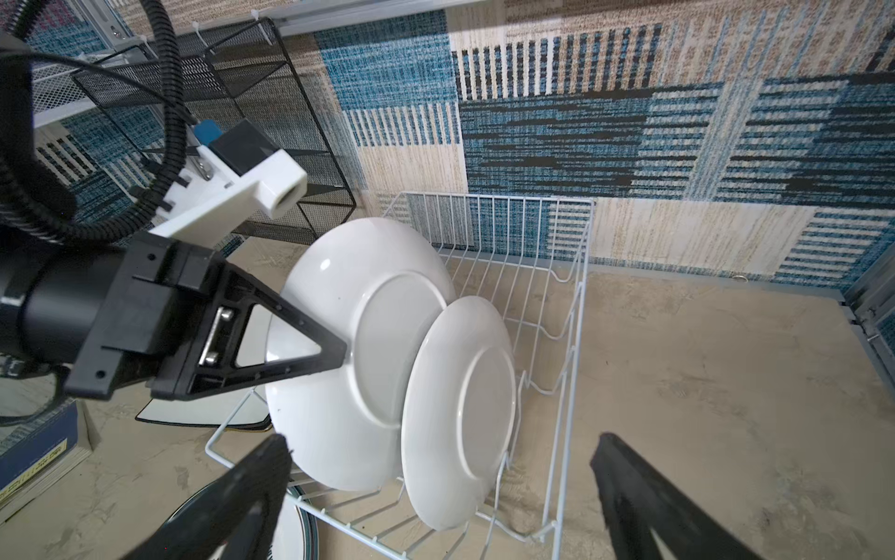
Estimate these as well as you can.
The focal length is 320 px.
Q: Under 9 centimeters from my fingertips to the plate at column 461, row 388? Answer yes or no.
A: No.
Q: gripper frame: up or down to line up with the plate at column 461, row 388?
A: Down.
